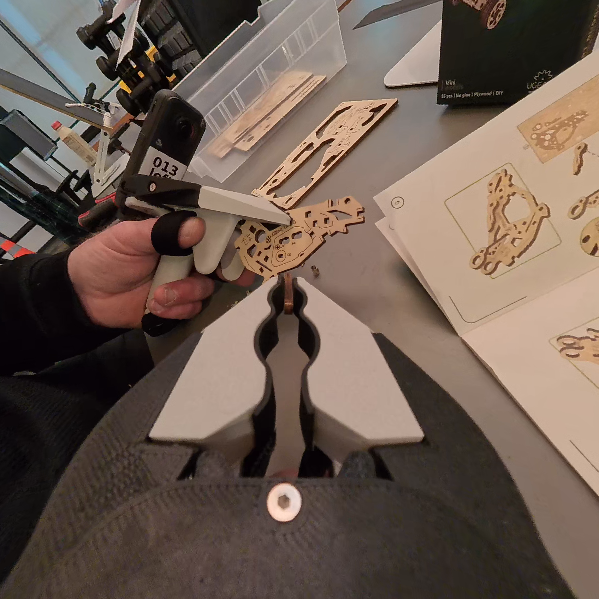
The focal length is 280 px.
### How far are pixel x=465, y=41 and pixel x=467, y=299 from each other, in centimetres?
Approximately 20.7 centimetres.

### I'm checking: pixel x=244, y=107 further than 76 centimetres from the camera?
No.

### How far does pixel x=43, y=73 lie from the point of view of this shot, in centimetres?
Approximately 341.2 centimetres.

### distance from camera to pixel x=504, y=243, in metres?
Approximately 0.145 metres.

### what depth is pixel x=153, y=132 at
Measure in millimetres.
Approximately 240 millimetres.

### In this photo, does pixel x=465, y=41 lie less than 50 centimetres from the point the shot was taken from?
Yes.

